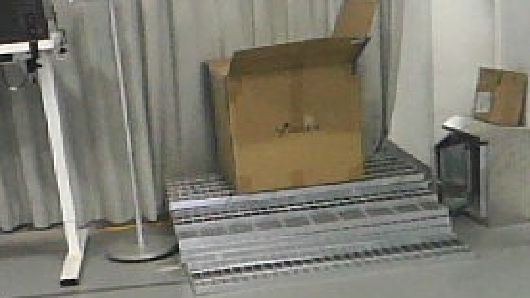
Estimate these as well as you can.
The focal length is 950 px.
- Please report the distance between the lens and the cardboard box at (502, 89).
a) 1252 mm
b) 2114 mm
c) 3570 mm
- c) 3570 mm
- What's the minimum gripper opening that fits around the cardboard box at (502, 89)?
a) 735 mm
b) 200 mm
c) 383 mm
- b) 200 mm
